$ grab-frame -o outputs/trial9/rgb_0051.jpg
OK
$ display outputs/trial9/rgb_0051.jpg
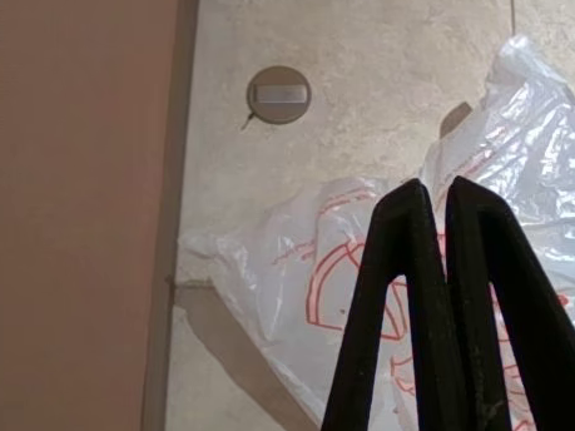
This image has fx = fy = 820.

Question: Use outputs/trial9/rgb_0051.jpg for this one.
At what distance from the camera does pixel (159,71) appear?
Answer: roughly 25.5 inches

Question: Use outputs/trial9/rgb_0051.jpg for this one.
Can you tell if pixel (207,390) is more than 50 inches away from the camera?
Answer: nope

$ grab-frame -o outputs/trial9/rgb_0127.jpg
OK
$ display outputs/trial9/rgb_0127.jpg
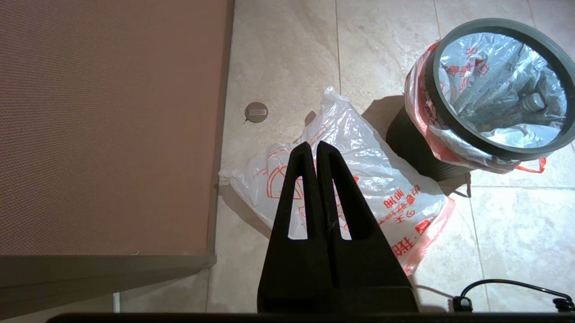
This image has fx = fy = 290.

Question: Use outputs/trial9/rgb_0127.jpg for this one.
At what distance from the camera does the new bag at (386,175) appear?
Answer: roughly 23.3 inches

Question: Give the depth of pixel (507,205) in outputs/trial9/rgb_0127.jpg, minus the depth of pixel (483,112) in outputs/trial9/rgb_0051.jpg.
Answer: 4.3 inches

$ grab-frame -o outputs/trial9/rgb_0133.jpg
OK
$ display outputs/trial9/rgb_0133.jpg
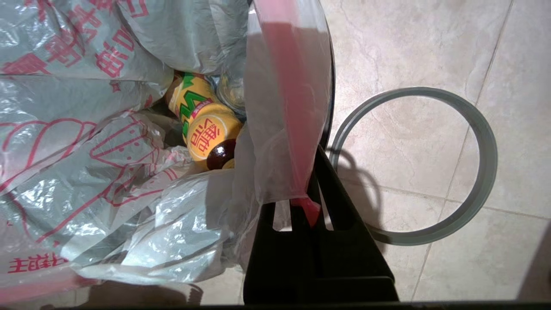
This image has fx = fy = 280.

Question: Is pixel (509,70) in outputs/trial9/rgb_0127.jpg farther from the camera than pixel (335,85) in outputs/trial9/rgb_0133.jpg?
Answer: yep

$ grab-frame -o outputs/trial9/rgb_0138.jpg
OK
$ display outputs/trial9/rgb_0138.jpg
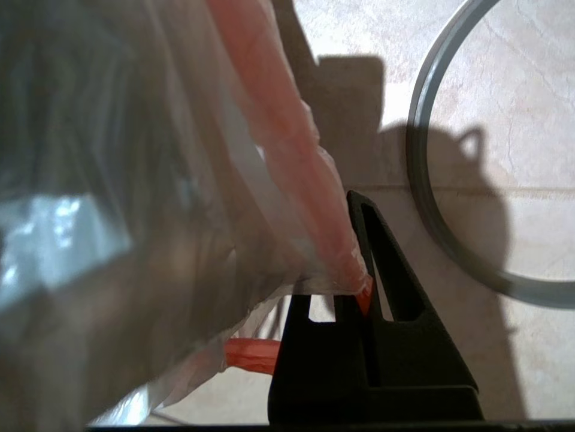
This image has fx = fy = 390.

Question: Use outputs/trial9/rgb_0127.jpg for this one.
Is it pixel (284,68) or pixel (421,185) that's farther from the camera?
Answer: pixel (284,68)

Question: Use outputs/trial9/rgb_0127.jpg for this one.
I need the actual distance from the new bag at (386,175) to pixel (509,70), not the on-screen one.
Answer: roughly 11.4 inches

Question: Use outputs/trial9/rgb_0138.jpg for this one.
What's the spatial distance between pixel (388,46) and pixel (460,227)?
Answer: roughly 5.7 inches

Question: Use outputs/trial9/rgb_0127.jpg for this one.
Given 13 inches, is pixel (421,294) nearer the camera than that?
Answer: nope

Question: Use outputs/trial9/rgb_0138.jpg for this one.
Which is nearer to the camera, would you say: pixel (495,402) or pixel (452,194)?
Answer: pixel (452,194)

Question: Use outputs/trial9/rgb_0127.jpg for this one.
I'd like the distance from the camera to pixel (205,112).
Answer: roughly 22.6 inches

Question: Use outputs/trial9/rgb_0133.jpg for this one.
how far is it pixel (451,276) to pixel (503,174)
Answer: roughly 7.7 inches

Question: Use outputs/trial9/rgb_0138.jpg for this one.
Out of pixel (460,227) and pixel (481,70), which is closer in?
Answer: pixel (481,70)

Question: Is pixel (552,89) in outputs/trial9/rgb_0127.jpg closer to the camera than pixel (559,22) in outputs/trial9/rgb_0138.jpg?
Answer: nope

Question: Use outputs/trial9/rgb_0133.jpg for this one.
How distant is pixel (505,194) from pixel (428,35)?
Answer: roughly 11.3 inches

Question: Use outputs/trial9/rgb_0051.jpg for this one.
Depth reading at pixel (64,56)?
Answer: roughly 17.9 inches

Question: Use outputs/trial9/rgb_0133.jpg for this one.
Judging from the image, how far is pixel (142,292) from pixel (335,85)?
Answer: roughly 19.9 inches

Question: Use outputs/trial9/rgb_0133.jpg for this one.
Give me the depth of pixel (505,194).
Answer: roughly 17.6 inches

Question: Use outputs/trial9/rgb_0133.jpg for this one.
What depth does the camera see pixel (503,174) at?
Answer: roughly 17.3 inches

